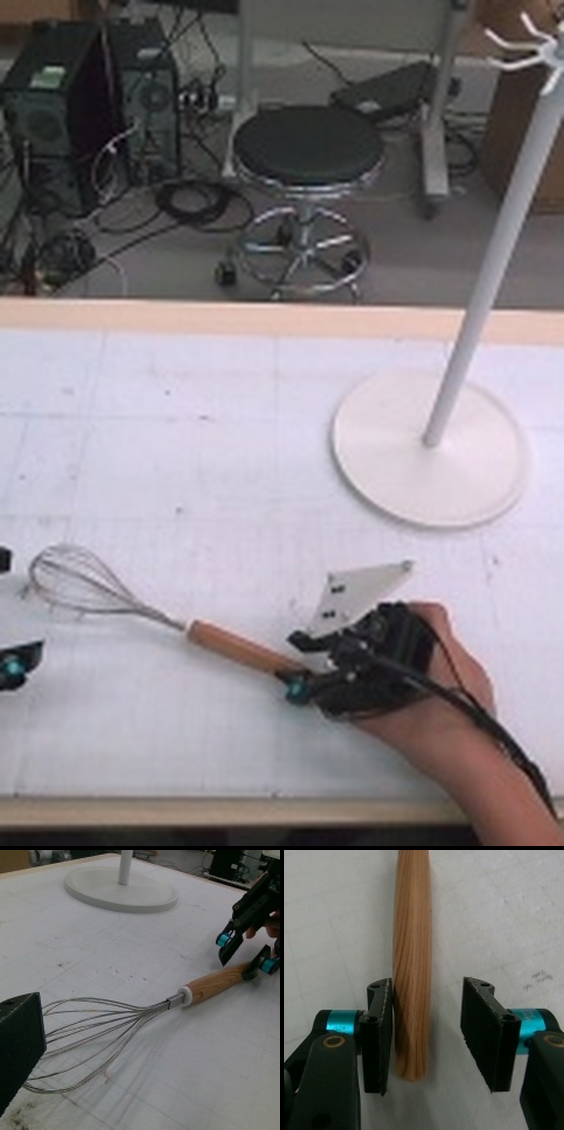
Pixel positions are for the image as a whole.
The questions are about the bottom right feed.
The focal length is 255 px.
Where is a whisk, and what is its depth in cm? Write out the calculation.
Pixel: (411, 961)
Edges: (393, 965), (430, 965)
Apparent size = 430 - 393 = 37 px
True size ≈ 1.5 cm
Distance = focal length * true size / apparent size = 255 * 1.5 / 37 = 10.3 cm
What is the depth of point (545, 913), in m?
0.137
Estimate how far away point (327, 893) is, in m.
0.145
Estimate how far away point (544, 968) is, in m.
0.123
